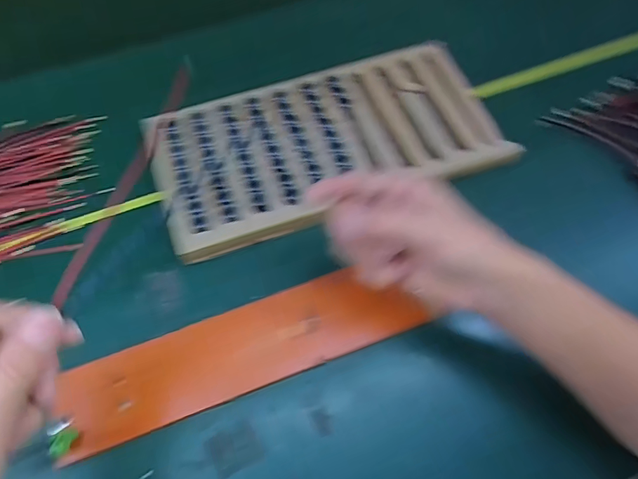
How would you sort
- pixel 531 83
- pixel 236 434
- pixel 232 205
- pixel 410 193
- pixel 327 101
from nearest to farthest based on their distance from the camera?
pixel 410 193, pixel 236 434, pixel 232 205, pixel 327 101, pixel 531 83

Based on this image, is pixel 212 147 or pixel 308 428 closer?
pixel 308 428

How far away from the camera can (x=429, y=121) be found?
1.609 ft

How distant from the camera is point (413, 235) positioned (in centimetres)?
31.1

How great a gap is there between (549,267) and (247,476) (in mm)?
273

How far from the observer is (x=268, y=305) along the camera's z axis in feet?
1.273

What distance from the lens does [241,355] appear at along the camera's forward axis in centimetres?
38.1

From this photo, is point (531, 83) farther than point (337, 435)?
Yes

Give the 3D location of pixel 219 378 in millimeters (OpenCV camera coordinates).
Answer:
(-87, 121, 374)

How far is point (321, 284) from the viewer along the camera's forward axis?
386mm

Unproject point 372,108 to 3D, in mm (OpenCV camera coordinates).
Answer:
(58, -145, 490)

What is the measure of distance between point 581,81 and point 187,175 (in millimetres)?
498

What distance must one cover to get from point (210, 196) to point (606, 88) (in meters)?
0.495

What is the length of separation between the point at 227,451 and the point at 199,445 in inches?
0.93

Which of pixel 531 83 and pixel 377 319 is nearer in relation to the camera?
pixel 377 319

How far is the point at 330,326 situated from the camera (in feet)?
1.264

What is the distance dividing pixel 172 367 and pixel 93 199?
208 millimetres

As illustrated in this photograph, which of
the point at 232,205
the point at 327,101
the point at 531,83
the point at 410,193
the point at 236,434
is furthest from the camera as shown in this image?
the point at 531,83

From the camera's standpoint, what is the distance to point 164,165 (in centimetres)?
43.2

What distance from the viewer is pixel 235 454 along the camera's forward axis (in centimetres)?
34.5

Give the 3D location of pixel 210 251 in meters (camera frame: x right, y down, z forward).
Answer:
(-0.104, 0.012, 0.408)

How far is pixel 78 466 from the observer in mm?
320

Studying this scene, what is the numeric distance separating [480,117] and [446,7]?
2.183 feet
